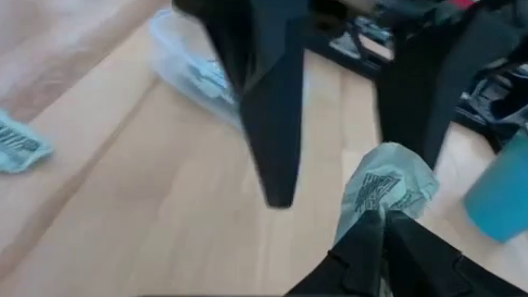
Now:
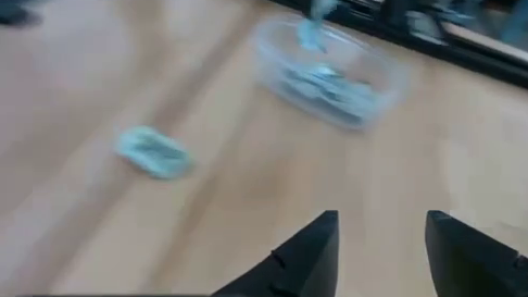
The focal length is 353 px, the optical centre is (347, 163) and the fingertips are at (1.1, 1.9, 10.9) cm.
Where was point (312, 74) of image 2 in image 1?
[215, 73]
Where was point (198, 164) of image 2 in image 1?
[60, 159]
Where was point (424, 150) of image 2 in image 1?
[326, 161]
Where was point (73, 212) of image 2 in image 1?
out of view
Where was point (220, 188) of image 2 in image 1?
[88, 189]
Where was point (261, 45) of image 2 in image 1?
[162, 36]
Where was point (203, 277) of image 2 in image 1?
[54, 285]
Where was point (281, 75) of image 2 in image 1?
[183, 70]
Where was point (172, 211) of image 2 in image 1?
[16, 212]
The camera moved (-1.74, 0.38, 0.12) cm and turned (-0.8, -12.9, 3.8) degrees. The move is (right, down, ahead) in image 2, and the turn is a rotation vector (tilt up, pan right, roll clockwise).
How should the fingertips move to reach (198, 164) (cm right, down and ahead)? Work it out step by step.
Match in image 1: (60, 159)
Lens distortion: small, but there's too little parallax to triangulate reliably
Estimated depth ≈ 25.7 cm
Right of the camera = (x - centre x) × depth / focal length = (198 - 347) × 25.7 / 353 = -10.8 cm
Down from the camera = (y - centre y) × depth / focal length = (164 - 163) × 25.7 / 353 = 0.1 cm
From the fingertips = (right, down, depth) - fingertips = (-10.8, 0.1, 25.7) - (1.1, 1.9, 10.9) = (-11.9, -1.8, 14.8) cm
Between the fingers? no
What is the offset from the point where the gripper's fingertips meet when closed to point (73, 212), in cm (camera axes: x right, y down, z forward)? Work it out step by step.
Match in image 1: out of view, so can't triangulate
Estimated depth ≈ 20.3 cm
Right of the camera ≈ -16.0 cm
Down from the camera ≈ 2.8 cm
From the fingertips = (right, down, depth) - fingertips = (-16.0, 2.8, 20.3) - (1.1, 1.9, 10.9) = (-17.1, 0.9, 9.4) cm
Between the fingers? no
